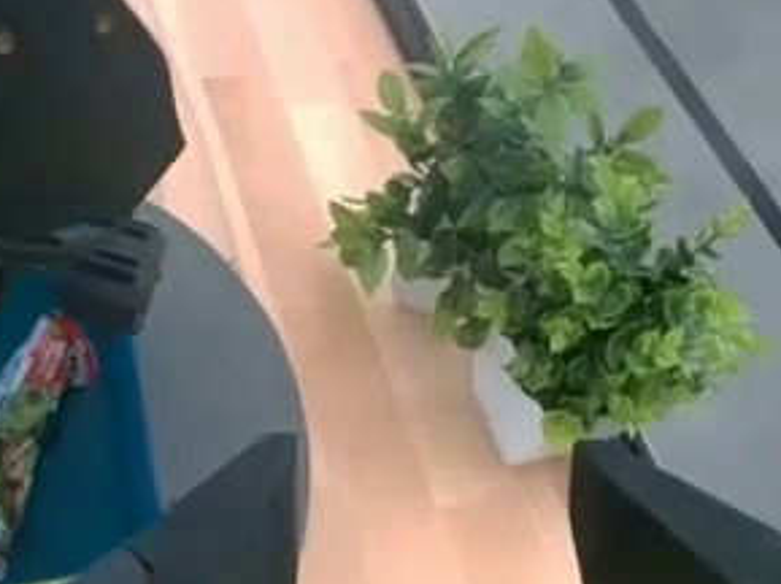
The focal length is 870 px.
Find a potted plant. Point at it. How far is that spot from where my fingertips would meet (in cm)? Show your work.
Where the fingertips would meet: pixel (432, 488), depth ≈ 10.9 cm
Potted plant: pixel (476, 128), depth ≈ 42.5 cm
Ahead = object depth − fingertip depth = 42.5 − 10.9 = 31.6 cm
Right of the fingertips ≈ 5.2 cm
Down from the fingertips ≈ -12.2 cm
Straight-line distance = √(ahead² + right² + down²) = √(31.6² + 5.2² + (-12.2)²) = 34.3 cm
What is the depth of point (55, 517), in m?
0.401
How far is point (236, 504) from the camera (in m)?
0.085
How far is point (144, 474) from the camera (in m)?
0.372
